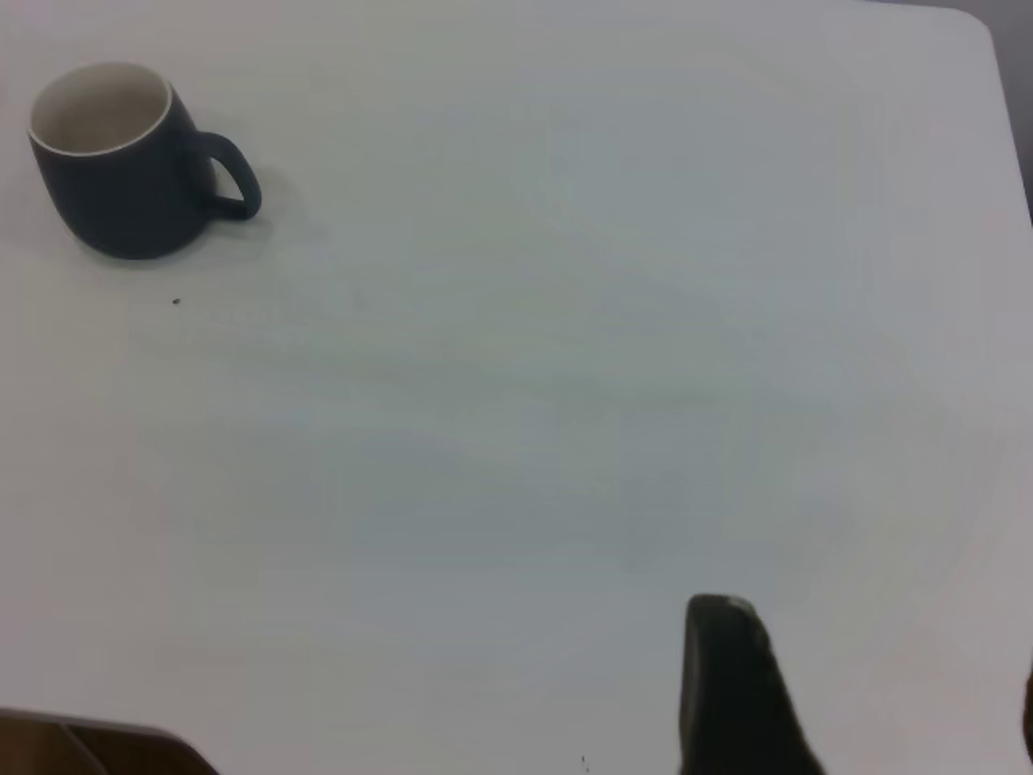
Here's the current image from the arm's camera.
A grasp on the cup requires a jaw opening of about 9 cm.
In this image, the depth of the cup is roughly 54 cm.
